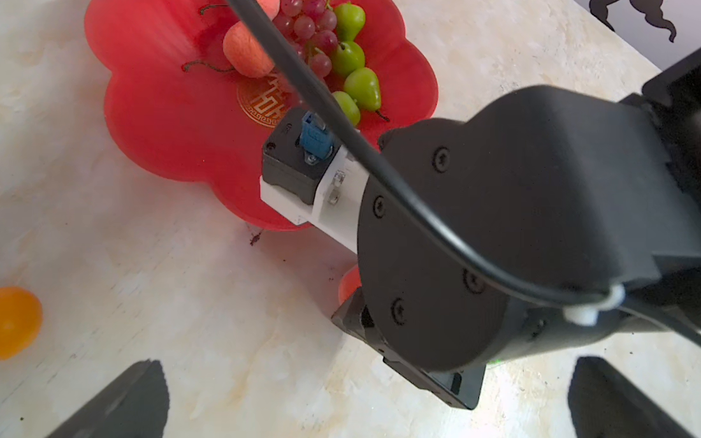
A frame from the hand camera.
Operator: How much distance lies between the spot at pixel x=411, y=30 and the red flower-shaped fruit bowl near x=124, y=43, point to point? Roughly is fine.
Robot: roughly 28 centimeters
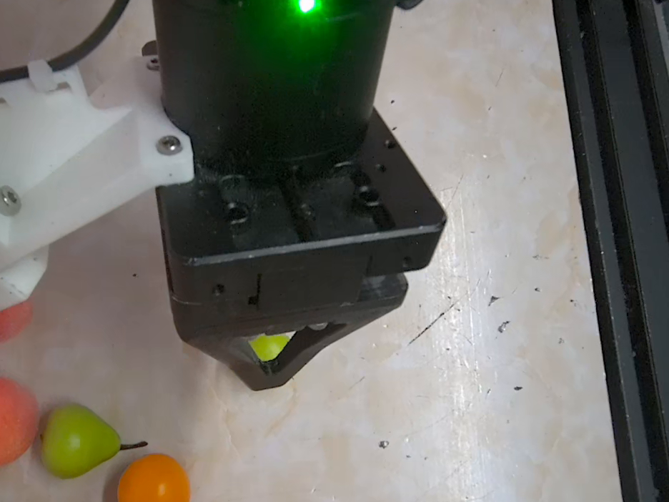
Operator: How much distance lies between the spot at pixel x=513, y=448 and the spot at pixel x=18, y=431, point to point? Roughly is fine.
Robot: roughly 24 centimeters
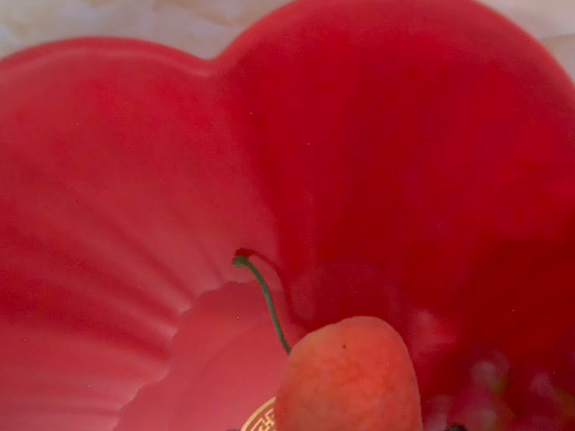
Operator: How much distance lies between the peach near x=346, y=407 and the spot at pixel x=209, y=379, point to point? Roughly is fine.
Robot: roughly 6 centimeters
